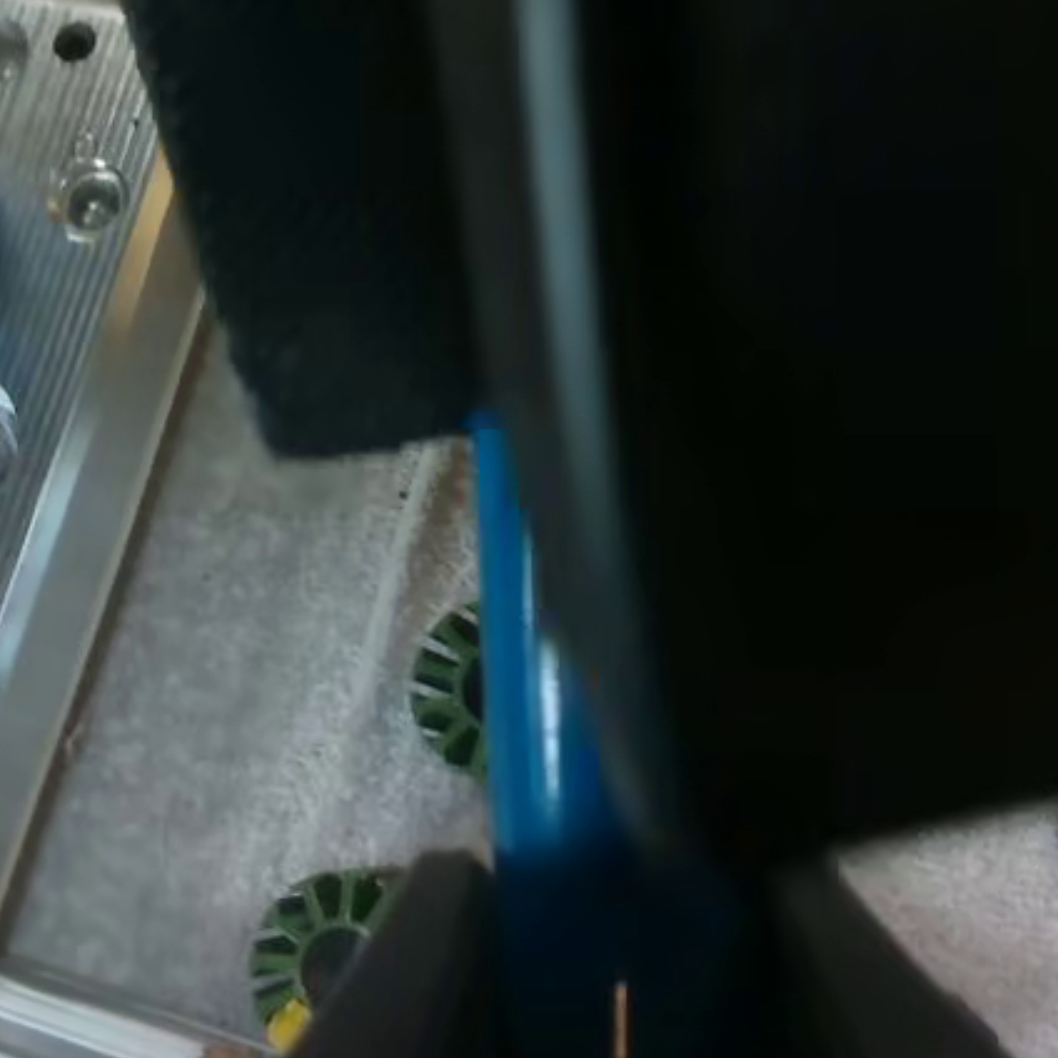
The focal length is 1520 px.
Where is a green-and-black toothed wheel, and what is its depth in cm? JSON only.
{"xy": [450, 687], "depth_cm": 33.0}
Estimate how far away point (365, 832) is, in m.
0.36
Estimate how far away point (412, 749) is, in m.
0.37
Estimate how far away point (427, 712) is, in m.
0.33
